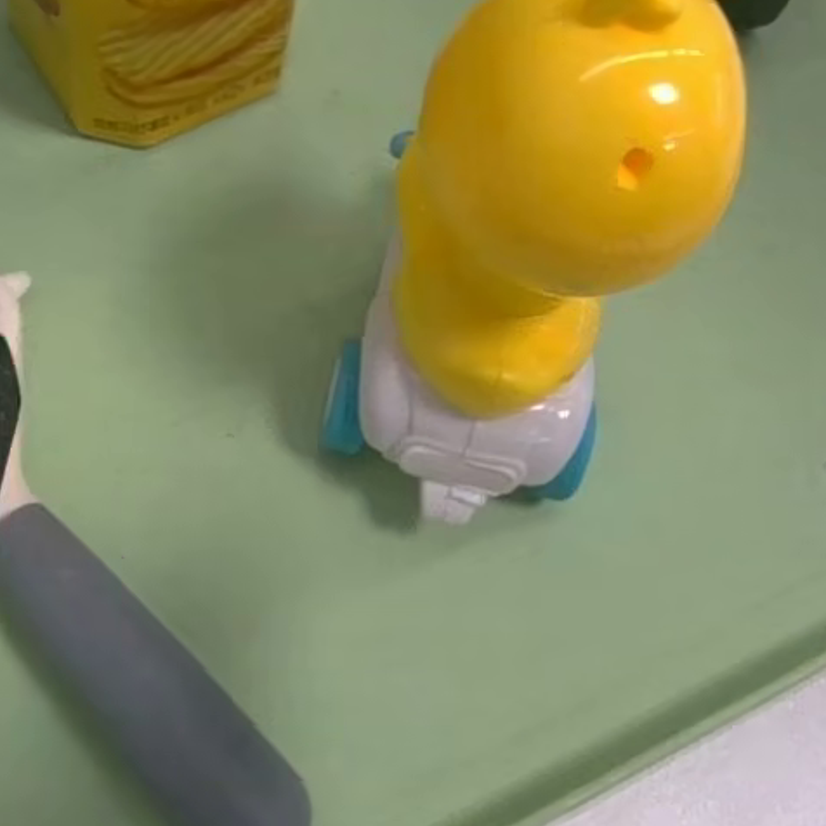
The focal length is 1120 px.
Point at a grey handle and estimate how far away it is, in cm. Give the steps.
Location: (216, 776)
Edges: (102, 730), (190, 654)
Span in the image = √((190 - 102)² + (730 - 654)²) = 116 px
Physical span ≈ 2.1 cm
Depth = focal length × physical span / span in the image = 1120 × 2.1 / 116 = 20.3 cm
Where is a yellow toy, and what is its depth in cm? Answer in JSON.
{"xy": [571, 157], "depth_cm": 15.9}
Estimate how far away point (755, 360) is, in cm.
27.8
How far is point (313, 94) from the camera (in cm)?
29.1
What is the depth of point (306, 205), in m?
0.28
